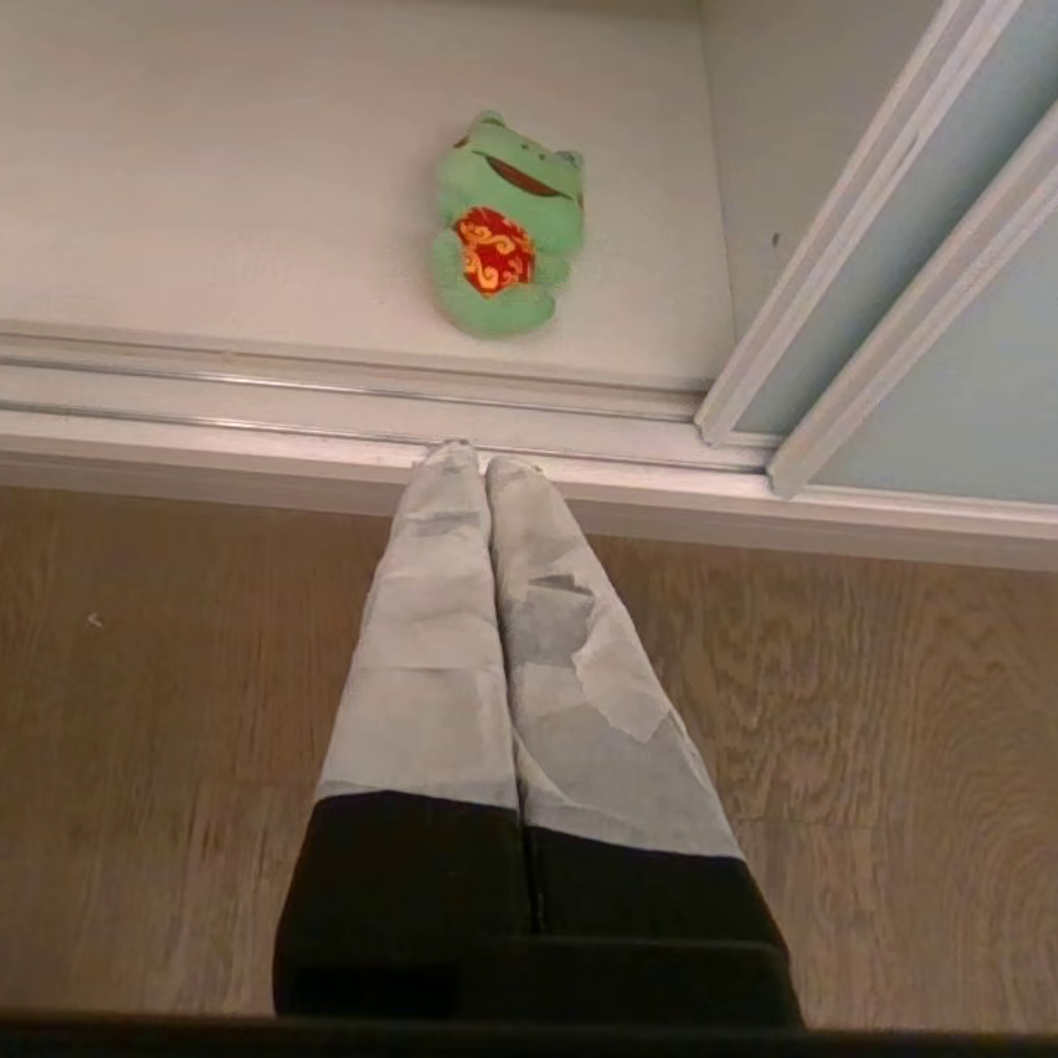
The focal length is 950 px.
Is the frog @ [507, 240] small enough across to fit a 5.8 centimetres opening? Answer: no
how long is the thing, the frog @ [507, 240]
I need it in centimetres. Leave out the unit. Answer: 16.2
